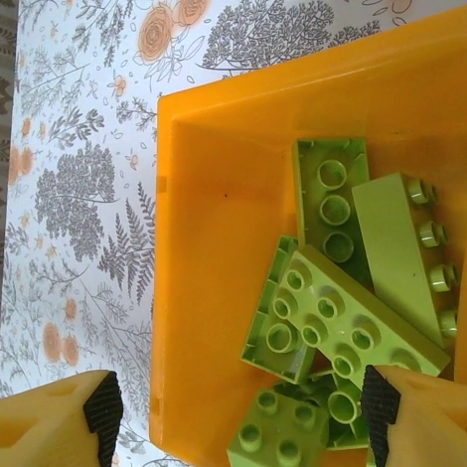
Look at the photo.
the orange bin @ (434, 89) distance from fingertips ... 3.9 inches
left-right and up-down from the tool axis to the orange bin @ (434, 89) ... right: 2.2 inches; up: 2.5 inches
